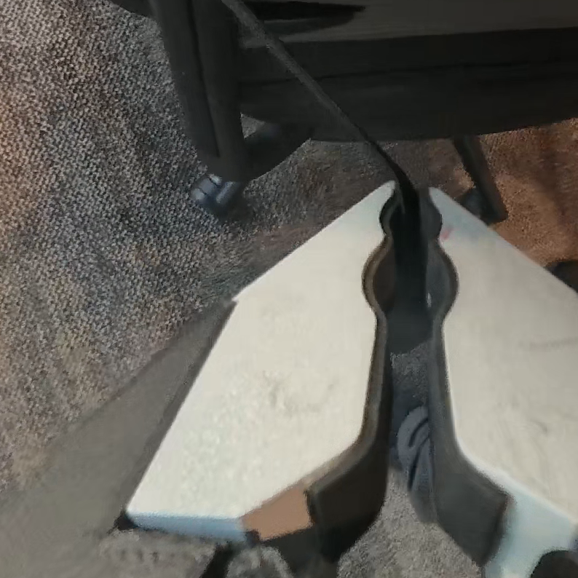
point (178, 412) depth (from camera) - 8 centimeters
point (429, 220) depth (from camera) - 12 centimeters
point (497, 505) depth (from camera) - 7 centimeters
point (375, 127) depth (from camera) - 51 centimeters
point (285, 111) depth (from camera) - 45 centimeters
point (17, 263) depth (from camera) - 87 centimeters
